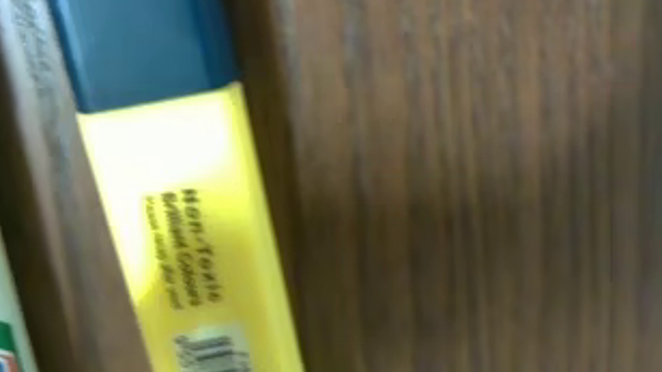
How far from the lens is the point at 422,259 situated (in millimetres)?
135

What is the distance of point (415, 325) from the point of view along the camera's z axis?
139mm

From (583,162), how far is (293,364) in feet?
0.218

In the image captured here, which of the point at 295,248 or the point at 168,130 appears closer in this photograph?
the point at 168,130

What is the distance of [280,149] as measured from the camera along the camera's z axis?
12.5 centimetres

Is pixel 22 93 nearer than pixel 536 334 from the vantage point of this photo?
Yes

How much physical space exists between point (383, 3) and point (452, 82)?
0.019 metres

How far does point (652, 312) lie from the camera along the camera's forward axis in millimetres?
145

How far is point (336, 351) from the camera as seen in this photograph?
13.8cm

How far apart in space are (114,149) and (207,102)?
1.6 cm

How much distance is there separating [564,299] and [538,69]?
0.048 meters

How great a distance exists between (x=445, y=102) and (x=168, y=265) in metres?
0.056

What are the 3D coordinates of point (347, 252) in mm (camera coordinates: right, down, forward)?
(3, 13, 133)

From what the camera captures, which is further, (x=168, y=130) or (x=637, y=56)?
(x=637, y=56)

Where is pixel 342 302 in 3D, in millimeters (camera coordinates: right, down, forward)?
(2, 23, 135)

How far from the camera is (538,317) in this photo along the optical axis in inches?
5.58

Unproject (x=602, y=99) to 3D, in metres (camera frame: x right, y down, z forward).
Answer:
(0.051, -0.016, 0.130)

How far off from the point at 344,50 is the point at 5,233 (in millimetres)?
68

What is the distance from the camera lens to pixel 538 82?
12.8cm

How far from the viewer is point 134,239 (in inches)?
4.33

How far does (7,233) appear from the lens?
4.87 inches
